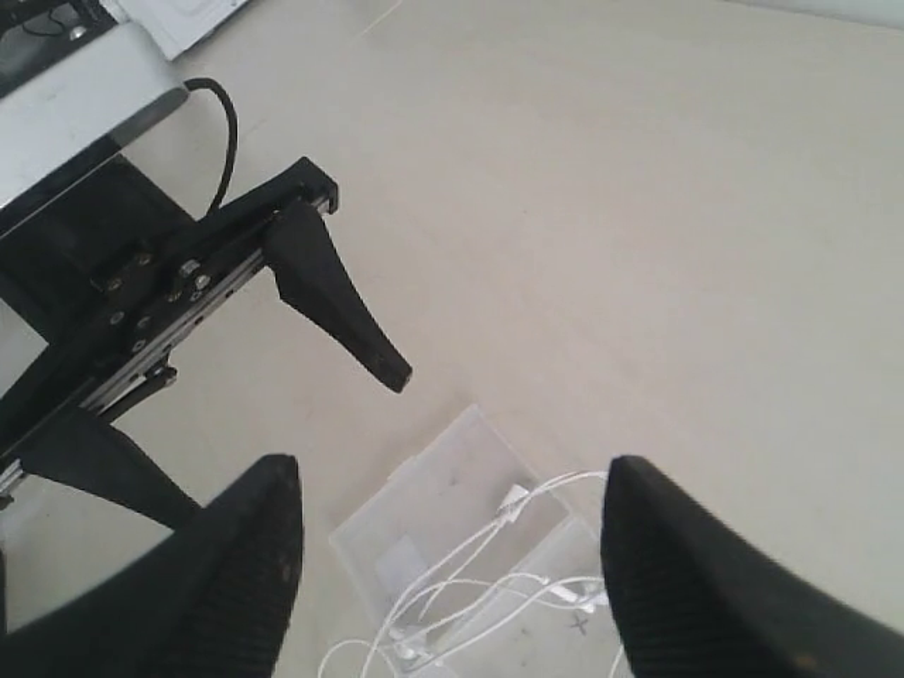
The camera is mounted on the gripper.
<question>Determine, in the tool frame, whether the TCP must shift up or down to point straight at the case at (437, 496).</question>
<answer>down</answer>
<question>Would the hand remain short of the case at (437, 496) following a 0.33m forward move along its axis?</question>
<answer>nope</answer>
